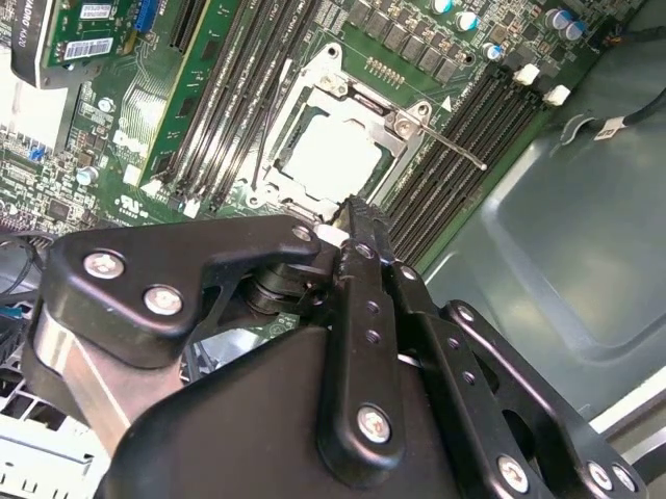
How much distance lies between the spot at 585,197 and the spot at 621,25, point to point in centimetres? 9
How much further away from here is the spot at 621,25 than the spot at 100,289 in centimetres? 13
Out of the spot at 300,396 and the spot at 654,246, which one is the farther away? spot at 654,246
